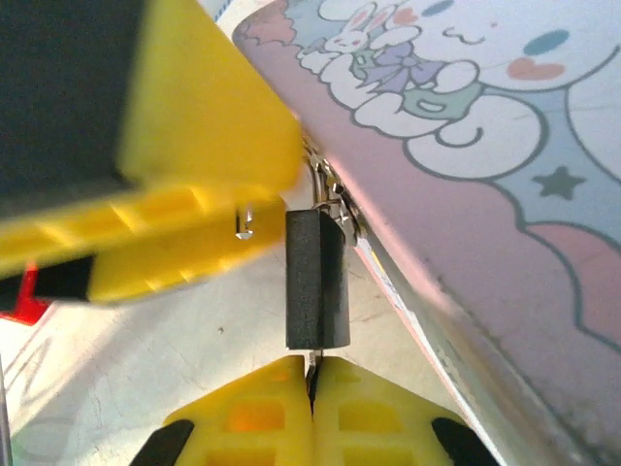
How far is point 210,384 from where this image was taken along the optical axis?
207 mm

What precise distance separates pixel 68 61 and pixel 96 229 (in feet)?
0.09

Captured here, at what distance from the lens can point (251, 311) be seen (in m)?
0.22

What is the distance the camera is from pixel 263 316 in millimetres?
209

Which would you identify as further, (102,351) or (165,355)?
(102,351)

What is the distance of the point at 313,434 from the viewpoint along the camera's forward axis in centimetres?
6.2

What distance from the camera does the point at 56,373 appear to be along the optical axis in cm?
31.3

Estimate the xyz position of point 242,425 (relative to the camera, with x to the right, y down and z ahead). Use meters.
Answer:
(-0.012, 0.037, 0.073)

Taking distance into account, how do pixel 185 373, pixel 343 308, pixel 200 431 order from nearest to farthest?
1. pixel 200 431
2. pixel 343 308
3. pixel 185 373

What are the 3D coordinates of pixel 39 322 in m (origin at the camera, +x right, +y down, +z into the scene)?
(-0.273, 0.091, 0.386)

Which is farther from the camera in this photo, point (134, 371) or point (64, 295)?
point (134, 371)

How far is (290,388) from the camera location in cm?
7.4

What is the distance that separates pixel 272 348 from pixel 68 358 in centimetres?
22.2

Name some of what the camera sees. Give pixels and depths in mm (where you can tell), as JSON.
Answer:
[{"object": "small dark padlock", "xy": [315, 282], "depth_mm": 77}, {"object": "thin grey key", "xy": [311, 362]}]

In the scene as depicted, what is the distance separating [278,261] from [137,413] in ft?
0.42

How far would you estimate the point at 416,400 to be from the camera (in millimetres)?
69

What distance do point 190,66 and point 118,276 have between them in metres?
0.06

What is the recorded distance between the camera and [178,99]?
6.1 cm
